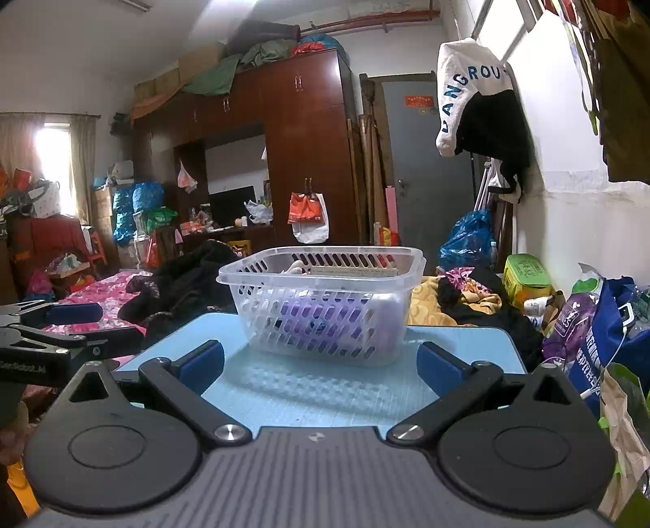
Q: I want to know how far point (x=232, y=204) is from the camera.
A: 318.7 cm.
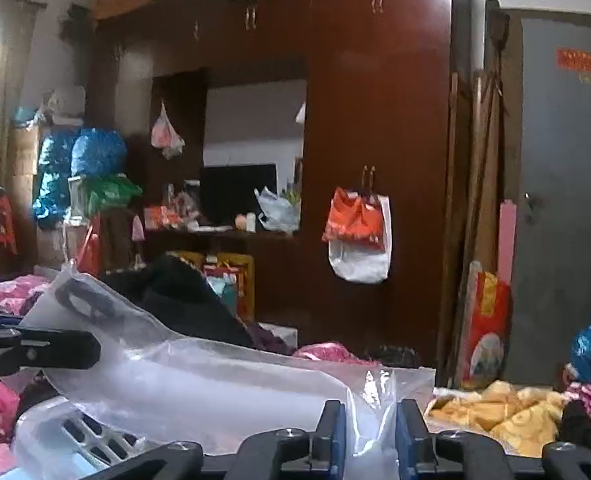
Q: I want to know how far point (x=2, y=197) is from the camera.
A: 322.3 cm.
